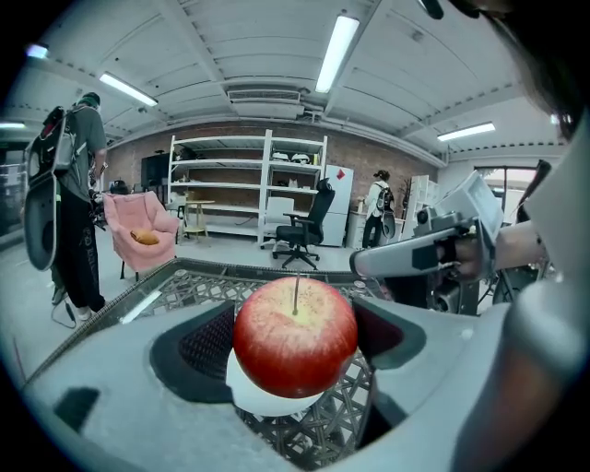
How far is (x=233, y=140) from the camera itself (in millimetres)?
2226

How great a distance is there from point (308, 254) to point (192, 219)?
3008mm

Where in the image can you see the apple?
(296, 336)

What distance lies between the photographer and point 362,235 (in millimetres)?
2772

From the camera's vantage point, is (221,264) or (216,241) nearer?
(221,264)

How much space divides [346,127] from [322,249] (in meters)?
2.67

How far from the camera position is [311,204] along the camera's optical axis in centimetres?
300.2

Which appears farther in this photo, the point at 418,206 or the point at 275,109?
the point at 418,206

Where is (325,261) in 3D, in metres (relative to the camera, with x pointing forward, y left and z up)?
(2.118, -0.475, -0.446)

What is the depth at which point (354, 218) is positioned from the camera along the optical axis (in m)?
2.81

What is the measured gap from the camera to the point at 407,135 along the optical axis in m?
2.37

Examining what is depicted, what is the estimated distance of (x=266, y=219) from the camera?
2.38m

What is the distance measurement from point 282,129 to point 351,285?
3424 millimetres

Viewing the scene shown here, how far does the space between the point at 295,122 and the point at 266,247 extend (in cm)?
271.7

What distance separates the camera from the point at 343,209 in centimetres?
257.5

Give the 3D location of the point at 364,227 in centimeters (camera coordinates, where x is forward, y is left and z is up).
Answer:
(267.4, -141.5, 11.5)

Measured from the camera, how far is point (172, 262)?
1.075 ft

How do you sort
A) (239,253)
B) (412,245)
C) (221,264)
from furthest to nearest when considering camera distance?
1. (239,253)
2. (221,264)
3. (412,245)
